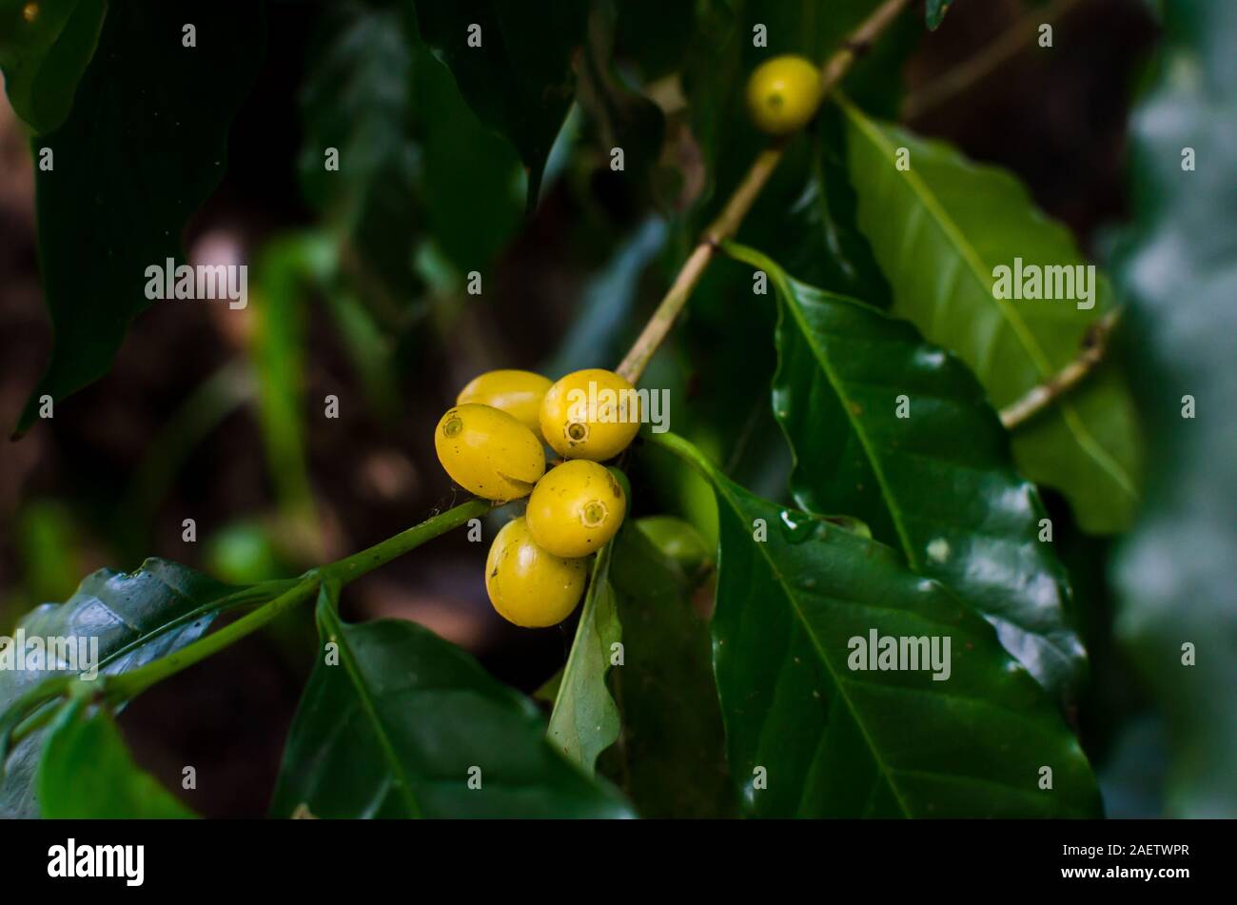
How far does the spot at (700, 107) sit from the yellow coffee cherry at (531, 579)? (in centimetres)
The distance is about 10 centimetres.
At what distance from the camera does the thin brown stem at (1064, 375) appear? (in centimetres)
Estimated at 27 centimetres.
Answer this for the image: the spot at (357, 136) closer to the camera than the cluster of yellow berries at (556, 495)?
no
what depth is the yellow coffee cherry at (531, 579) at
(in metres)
About 0.20 metres from the camera.
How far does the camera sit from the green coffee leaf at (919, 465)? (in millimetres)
Close to 221 millimetres.
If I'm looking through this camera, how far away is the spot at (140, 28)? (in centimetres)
The depth is 21 centimetres.
